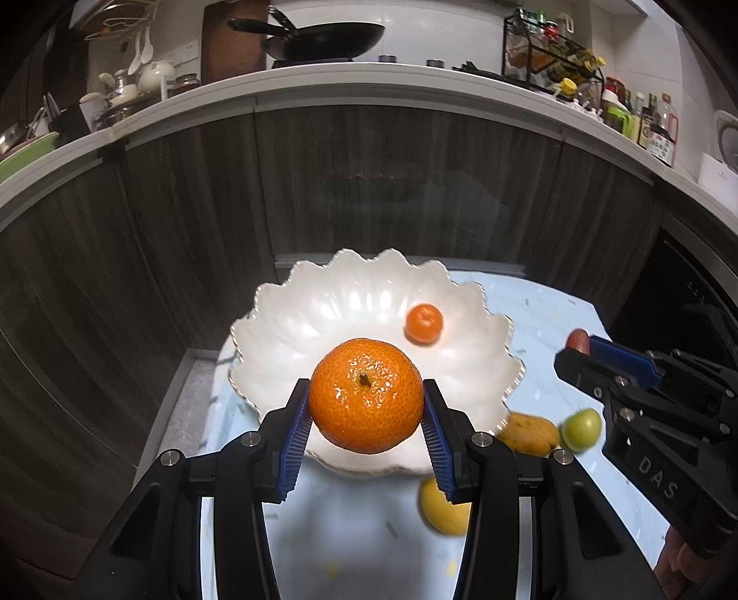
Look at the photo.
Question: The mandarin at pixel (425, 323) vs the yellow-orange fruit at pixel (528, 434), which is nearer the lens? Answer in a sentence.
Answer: When the mandarin at pixel (425, 323) and the yellow-orange fruit at pixel (528, 434) are compared by distance to the camera, the closer is the yellow-orange fruit.

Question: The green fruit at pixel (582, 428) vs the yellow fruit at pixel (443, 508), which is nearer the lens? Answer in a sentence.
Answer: When the green fruit at pixel (582, 428) and the yellow fruit at pixel (443, 508) are compared by distance to the camera, the closer is the yellow fruit.

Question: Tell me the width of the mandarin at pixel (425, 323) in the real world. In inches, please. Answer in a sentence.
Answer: To fit around the mandarin at pixel (425, 323), the fingers should spread 1.8 in.

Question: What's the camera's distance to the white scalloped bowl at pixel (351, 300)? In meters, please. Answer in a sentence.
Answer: The estimated depth of the white scalloped bowl at pixel (351, 300) from the camera is 0.363 m.

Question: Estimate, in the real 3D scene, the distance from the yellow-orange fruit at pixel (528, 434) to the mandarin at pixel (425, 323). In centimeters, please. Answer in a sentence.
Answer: Measured in 3D, the distance from the yellow-orange fruit at pixel (528, 434) to the mandarin at pixel (425, 323) is 16.6 cm.

